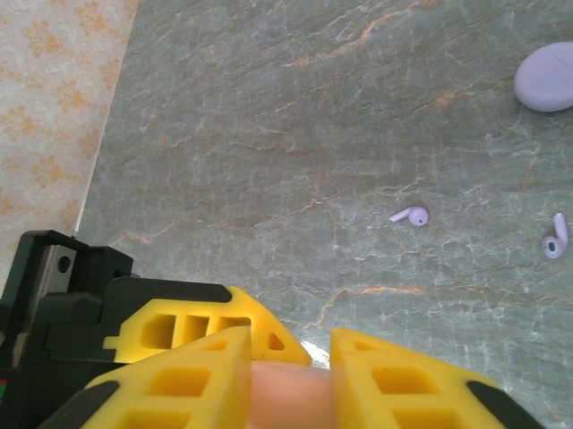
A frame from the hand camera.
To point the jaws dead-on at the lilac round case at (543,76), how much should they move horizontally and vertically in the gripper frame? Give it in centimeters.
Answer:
right by 18.4 cm, then up by 5.1 cm
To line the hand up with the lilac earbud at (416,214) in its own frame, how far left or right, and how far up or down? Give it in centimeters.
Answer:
right by 10.7 cm, then down by 6.0 cm
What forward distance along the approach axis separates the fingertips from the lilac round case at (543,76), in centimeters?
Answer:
20.1 cm
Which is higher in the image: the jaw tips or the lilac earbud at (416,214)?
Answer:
the lilac earbud at (416,214)
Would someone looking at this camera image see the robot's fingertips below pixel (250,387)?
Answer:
no
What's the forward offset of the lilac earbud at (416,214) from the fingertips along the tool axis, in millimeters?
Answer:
197 mm
